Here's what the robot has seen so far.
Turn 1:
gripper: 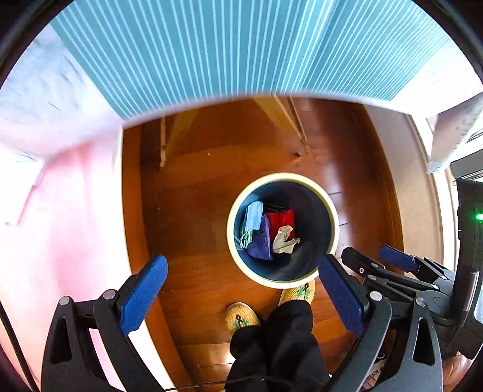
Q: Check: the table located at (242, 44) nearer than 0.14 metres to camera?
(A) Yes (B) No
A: A
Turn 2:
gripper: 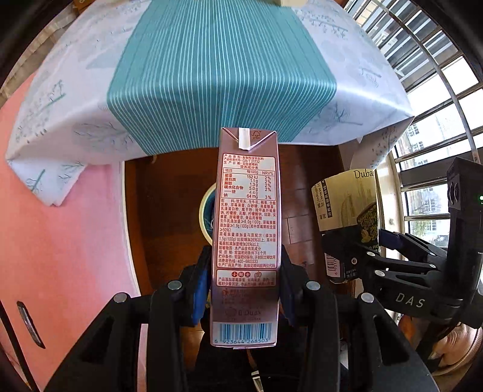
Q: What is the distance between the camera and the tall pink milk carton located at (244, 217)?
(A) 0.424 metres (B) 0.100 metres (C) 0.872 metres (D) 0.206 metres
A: B
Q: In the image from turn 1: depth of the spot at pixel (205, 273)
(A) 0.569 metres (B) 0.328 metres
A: A
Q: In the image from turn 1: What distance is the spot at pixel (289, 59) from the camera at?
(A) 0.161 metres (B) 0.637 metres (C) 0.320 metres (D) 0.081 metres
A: D
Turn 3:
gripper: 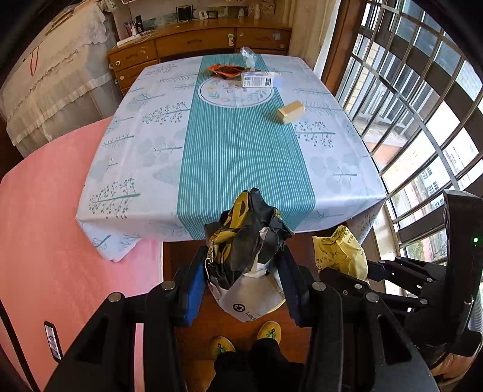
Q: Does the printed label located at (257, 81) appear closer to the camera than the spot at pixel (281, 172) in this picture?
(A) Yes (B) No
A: B
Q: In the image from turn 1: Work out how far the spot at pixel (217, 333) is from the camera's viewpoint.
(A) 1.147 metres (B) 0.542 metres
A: B
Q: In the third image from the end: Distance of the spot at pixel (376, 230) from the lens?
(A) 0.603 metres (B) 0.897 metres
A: A
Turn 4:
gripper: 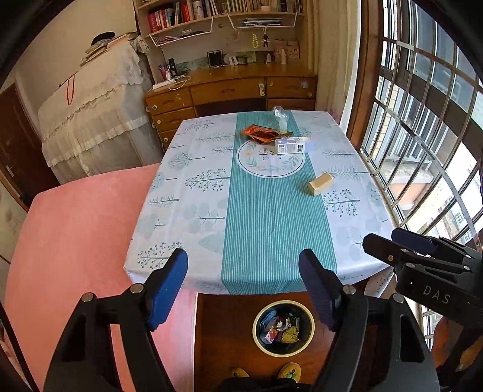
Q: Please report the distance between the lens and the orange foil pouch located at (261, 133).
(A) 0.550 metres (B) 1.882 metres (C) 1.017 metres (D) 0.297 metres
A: A
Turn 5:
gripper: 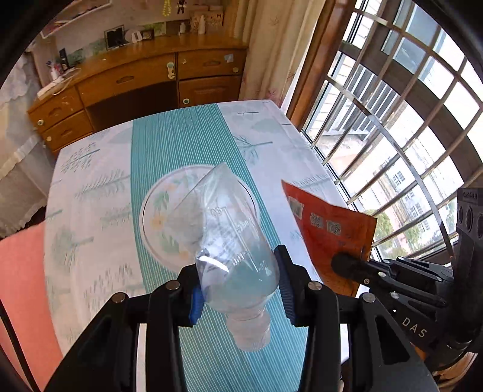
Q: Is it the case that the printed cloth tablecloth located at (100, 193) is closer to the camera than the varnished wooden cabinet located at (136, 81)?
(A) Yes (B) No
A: A
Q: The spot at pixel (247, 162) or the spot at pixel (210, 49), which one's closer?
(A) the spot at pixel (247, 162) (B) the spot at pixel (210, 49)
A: A
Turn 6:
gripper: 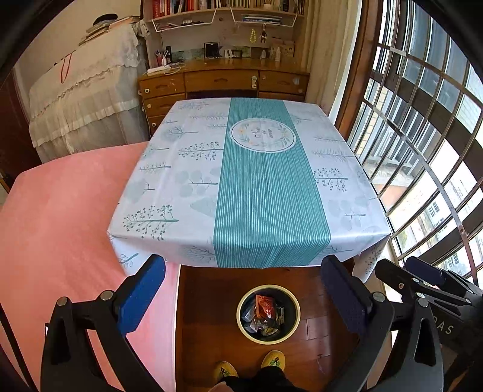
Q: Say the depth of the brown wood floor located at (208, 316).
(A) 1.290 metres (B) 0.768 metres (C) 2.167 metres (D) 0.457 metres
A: B
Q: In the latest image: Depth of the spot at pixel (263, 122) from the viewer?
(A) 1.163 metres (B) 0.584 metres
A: B
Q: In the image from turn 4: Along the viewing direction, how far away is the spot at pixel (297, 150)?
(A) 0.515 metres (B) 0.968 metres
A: A
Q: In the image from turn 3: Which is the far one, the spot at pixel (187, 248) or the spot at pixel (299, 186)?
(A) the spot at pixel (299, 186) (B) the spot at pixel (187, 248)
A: B
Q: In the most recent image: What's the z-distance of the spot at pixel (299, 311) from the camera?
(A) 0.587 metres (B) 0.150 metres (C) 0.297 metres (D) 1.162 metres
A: A
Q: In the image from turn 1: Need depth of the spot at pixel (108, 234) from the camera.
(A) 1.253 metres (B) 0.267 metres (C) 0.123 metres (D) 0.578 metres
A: B
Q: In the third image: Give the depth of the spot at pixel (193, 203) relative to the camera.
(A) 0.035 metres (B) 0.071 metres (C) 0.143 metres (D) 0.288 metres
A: D
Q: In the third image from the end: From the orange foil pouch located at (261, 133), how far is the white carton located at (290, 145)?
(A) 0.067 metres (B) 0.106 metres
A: B
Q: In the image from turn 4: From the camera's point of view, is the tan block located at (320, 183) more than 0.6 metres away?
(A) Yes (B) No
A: B
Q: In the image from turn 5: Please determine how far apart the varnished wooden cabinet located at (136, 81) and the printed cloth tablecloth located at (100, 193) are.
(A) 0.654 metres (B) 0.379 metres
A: A
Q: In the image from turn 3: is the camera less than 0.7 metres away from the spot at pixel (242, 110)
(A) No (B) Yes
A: B
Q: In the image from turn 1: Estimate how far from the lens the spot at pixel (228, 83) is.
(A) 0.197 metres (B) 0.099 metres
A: B
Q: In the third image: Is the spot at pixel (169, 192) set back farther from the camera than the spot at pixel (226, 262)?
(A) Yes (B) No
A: A
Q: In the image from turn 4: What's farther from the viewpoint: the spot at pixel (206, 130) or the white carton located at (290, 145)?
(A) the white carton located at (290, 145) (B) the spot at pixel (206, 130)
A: B
